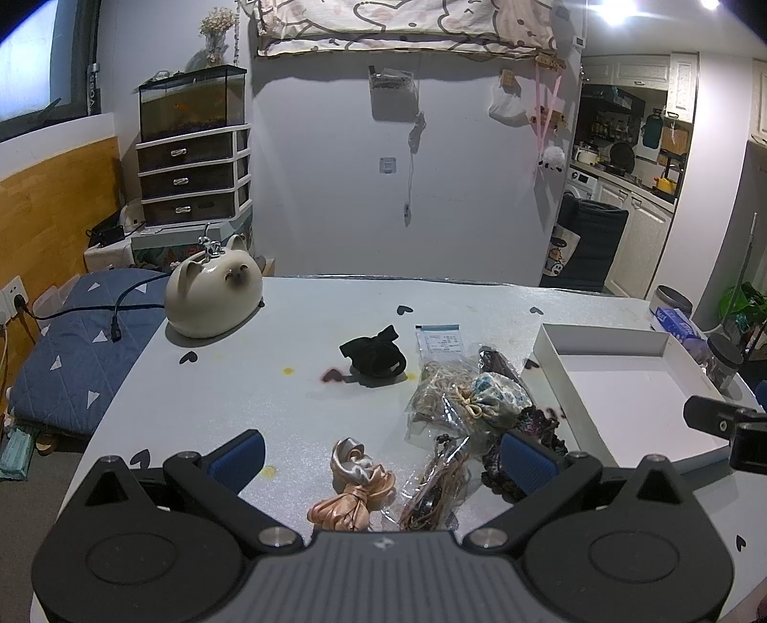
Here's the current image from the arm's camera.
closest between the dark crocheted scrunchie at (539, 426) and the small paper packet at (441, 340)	dark crocheted scrunchie
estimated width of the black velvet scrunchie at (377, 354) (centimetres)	7
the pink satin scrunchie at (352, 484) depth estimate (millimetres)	311
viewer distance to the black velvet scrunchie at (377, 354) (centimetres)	45
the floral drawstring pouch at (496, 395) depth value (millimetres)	354
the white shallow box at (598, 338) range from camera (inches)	20
